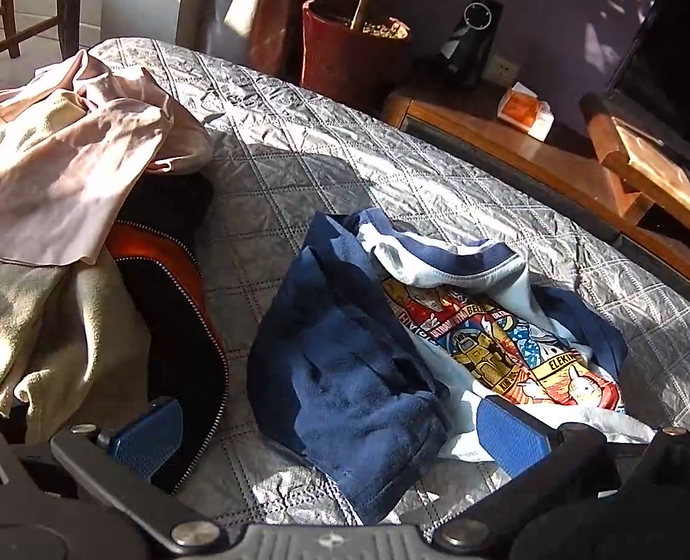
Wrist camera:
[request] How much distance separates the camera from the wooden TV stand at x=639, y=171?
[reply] 31.5 in
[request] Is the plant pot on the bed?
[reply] No, it's beside the bed.
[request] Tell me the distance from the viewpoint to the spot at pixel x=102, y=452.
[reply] 3.1 in
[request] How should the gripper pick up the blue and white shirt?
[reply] Pinch a raised fold of the fabric gently and lift it slowly, without catching the bedspread.
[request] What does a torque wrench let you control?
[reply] How tightly a bolt is turned
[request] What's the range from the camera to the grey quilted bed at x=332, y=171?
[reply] 17.2 in
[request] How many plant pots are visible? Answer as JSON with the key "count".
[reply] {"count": 1}
